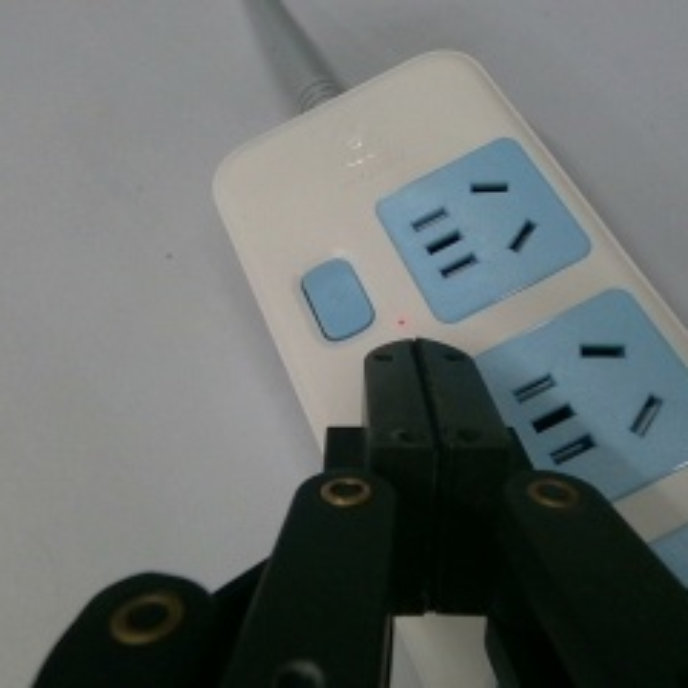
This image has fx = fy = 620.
pixel of the strip	(316, 187)
blue switch pixel	(336, 302)
